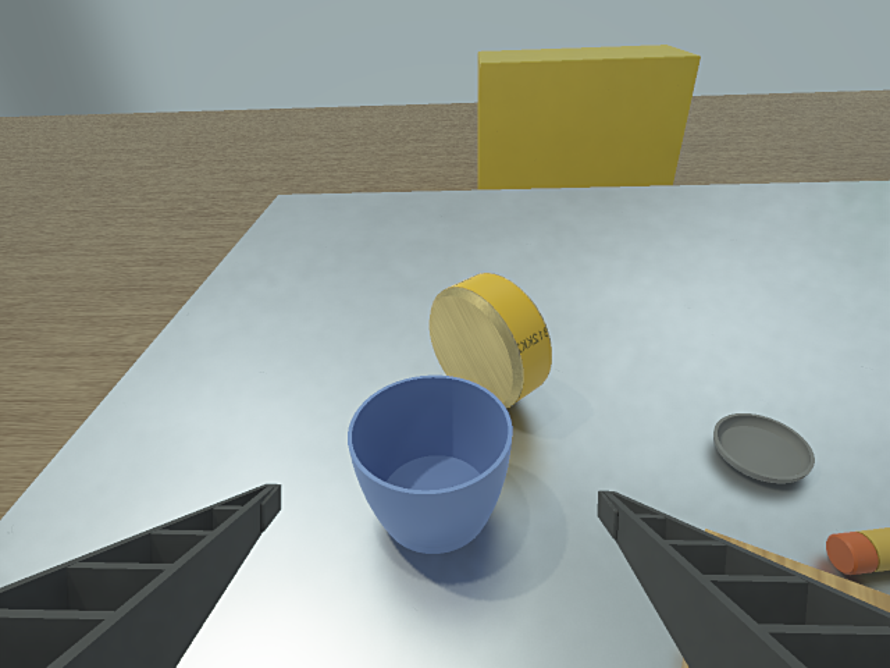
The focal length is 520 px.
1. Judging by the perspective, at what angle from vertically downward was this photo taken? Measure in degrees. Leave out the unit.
56
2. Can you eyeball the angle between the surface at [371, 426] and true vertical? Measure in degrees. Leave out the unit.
5
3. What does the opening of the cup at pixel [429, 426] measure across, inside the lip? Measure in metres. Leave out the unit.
0.075
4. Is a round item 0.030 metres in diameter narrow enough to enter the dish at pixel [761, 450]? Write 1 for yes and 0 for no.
1
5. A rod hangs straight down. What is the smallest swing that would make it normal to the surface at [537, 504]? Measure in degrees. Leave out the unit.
0
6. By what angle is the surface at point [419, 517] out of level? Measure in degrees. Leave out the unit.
84
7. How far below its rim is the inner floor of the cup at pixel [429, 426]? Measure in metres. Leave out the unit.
0.053
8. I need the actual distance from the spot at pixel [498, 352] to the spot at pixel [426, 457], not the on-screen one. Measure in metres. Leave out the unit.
0.075
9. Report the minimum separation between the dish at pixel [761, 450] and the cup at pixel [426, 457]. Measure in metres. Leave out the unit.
0.132
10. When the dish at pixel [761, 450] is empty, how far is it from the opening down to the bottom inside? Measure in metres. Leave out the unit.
0.006
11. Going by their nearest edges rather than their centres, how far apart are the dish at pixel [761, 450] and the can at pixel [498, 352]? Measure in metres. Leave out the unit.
0.103
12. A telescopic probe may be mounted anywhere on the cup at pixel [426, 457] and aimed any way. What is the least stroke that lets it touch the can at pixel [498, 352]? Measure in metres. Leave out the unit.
0.031
